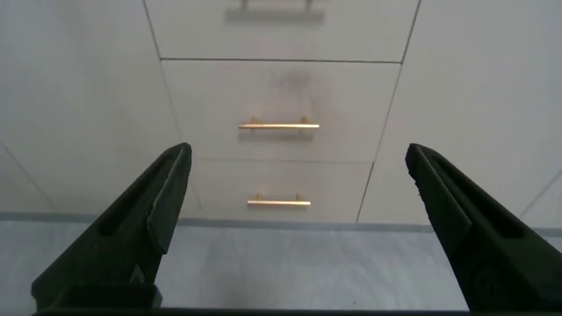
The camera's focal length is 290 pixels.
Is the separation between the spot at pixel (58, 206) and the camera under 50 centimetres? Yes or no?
no

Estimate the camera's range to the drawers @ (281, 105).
Estimated at 54.5 centimetres.

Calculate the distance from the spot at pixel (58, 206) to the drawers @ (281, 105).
Approximately 73.9 centimetres.

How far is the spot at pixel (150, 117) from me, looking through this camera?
Looks like 56.8 centimetres.

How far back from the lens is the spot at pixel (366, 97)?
Somewhere near 53.0 centimetres.

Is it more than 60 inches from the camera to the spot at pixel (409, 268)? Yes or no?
no

